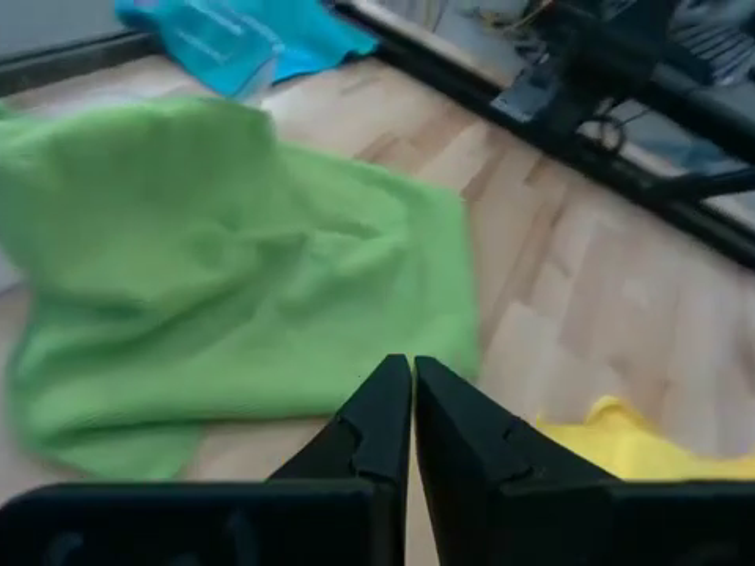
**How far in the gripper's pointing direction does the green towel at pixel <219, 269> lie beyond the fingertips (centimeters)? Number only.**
19

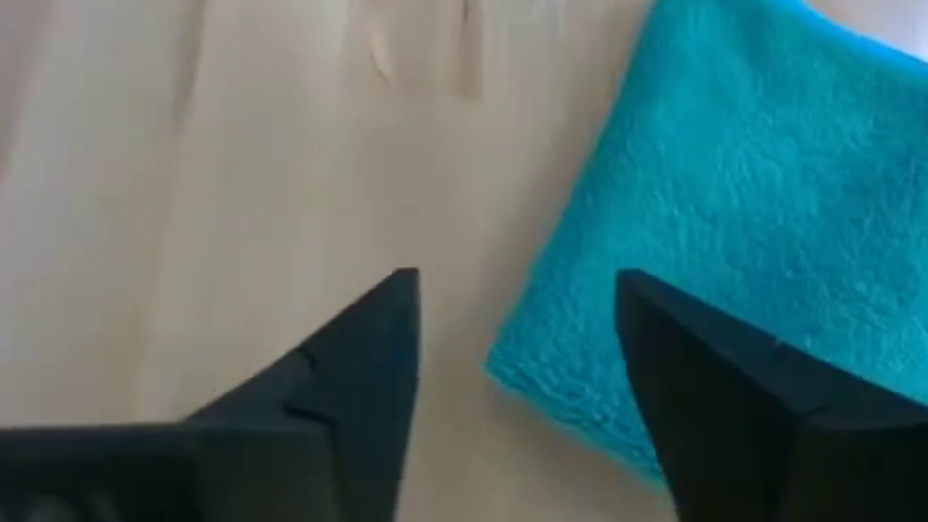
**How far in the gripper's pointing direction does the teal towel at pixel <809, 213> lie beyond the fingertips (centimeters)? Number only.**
6

